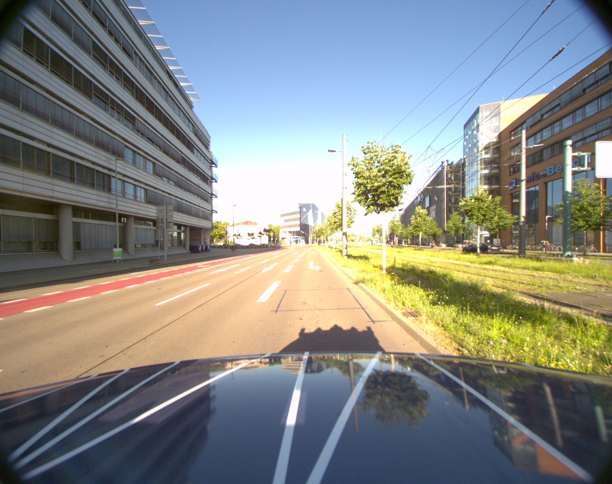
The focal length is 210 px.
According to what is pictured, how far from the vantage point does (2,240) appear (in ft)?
38.7

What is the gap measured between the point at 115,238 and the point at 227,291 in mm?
18786

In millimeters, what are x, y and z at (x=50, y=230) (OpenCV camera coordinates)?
(-16943, -892, 14194)

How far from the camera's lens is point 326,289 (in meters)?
7.49

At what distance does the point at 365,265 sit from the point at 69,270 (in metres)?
19.1

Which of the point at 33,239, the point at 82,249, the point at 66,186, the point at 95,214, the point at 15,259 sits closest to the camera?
the point at 15,259

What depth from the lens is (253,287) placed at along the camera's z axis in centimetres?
824

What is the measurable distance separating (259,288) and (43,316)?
5.63 meters

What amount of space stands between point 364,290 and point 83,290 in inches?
441

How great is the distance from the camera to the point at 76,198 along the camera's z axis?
48.5ft

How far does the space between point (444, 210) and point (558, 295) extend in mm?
61939

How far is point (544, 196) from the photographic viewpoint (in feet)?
109

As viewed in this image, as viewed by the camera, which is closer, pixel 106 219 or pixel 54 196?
pixel 54 196

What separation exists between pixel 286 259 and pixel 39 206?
17202mm

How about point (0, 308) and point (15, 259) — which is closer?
point (0, 308)

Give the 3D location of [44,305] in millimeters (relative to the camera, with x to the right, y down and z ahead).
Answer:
(-8065, 1887, 6596)

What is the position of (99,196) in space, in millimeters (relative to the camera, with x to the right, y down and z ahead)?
(-16009, -3683, 16554)

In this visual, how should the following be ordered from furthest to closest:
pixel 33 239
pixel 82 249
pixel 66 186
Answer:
pixel 82 249, pixel 66 186, pixel 33 239

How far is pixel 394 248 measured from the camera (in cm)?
3825

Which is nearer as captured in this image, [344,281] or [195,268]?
[344,281]

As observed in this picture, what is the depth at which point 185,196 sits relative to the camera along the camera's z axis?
30364 millimetres

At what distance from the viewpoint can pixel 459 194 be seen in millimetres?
57920

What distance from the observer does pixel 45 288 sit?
9.60 metres
